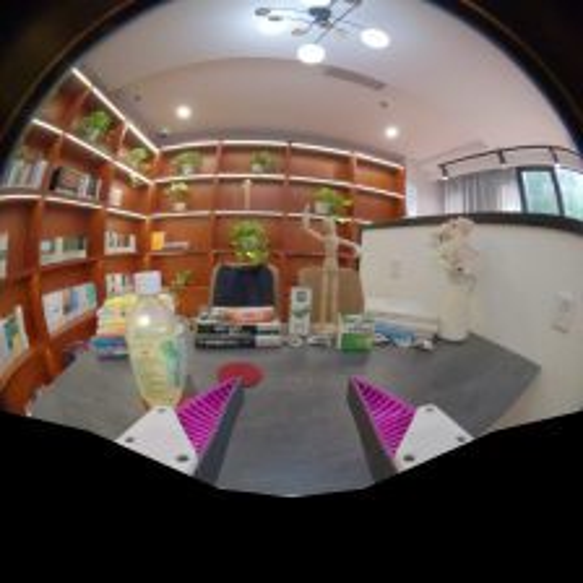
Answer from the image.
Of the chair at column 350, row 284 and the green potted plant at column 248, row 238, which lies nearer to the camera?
chair
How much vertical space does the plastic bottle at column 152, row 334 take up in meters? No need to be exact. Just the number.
0.21
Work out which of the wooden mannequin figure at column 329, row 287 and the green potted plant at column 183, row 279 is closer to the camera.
wooden mannequin figure
